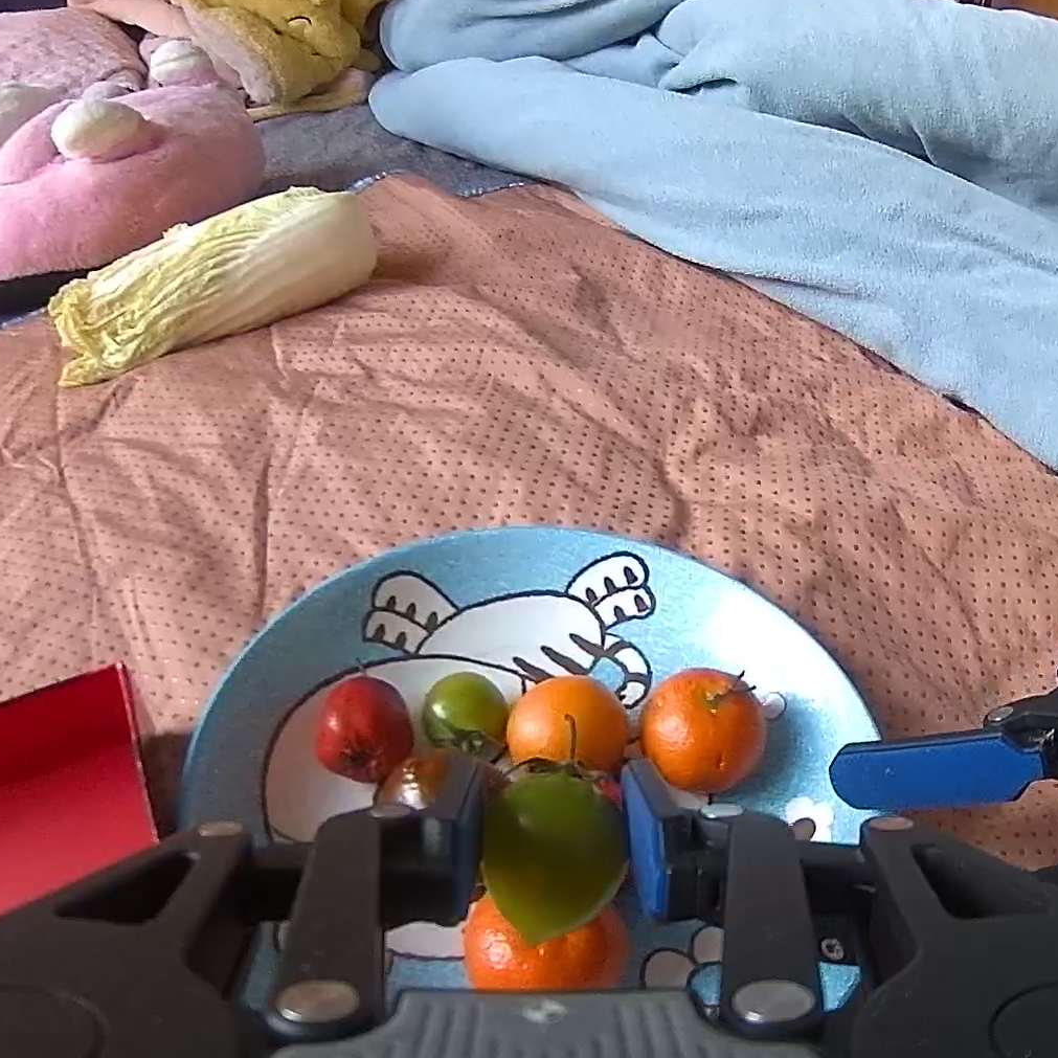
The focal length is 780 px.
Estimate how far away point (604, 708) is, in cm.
22.5
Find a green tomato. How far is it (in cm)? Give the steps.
Pixel: (463, 712)
Edge pixels: (423, 703), (507, 720)
Apparent size = √((507 − 423)² + (720 − 703)²) = 86 px
Actual size ≈ 2.6 cm
Depth = focal length × actual size / apparent size = 780 × 2.6 / 86 = 23.6 cm
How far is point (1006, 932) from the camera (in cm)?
6.1
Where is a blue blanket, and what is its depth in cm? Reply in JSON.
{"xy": [963, 187], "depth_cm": 40.2}
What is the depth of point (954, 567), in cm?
29.4
